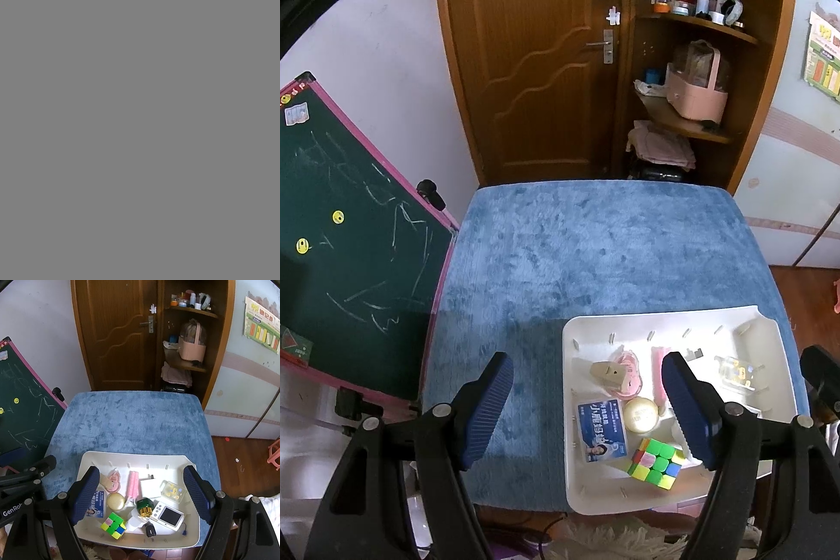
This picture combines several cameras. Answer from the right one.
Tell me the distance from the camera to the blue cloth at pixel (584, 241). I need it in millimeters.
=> 498mm
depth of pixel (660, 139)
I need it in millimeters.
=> 1041mm
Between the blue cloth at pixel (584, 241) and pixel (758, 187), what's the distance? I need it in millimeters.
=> 831mm
